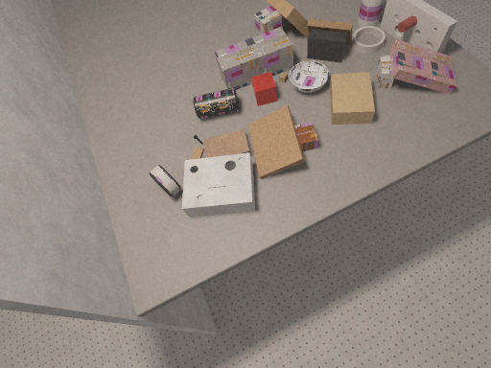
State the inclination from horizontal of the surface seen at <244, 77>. ~90 deg
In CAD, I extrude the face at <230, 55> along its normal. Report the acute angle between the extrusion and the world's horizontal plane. ~90 deg
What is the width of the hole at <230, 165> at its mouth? ~0.029 m
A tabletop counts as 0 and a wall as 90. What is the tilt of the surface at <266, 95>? ~90 deg
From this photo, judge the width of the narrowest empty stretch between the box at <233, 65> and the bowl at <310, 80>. ~0.027 m
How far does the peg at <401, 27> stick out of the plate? ~0.042 m
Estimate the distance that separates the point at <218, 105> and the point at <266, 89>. ~0.140 m
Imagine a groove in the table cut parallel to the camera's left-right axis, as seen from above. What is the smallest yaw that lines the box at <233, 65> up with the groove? ~19 deg
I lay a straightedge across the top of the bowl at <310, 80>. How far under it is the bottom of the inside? ~0.031 m
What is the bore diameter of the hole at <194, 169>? ~0.021 m
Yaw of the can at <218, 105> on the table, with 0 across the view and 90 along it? ~8 deg
